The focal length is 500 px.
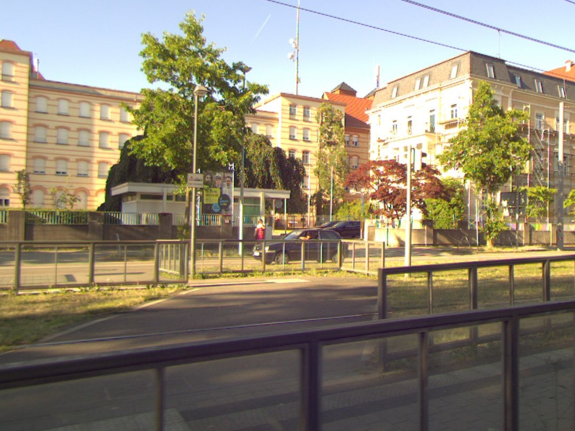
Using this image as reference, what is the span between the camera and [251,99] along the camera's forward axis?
21986 millimetres

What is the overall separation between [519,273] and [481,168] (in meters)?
19.1

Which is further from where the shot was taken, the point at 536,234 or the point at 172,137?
the point at 536,234

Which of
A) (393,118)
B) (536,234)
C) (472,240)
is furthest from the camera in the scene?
(393,118)

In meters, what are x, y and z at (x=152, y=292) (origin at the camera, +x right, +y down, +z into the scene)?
(-2.40, 1.32, 9.40)

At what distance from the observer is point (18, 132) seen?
225ft

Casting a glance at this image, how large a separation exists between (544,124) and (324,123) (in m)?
32.2

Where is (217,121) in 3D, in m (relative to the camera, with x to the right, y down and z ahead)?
(-2.89, -3.84, 21.59)

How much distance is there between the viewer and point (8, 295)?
915 cm

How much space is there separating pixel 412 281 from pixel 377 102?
170 feet

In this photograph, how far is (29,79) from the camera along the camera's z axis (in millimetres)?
69809

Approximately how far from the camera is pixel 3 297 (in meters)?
8.86

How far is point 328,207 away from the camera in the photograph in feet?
221

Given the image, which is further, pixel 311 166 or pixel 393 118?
pixel 311 166

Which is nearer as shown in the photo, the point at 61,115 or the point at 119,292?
the point at 119,292

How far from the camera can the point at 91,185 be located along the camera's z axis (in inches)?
2879

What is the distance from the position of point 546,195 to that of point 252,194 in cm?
2800

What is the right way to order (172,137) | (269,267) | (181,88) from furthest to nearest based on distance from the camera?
(181,88), (172,137), (269,267)

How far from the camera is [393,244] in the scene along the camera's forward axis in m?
31.6

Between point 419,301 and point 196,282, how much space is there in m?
4.82

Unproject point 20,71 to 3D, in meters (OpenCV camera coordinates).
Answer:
(-34.29, -17.86, 68.50)

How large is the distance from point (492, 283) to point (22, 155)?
232 ft

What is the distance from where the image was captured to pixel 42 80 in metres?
70.5
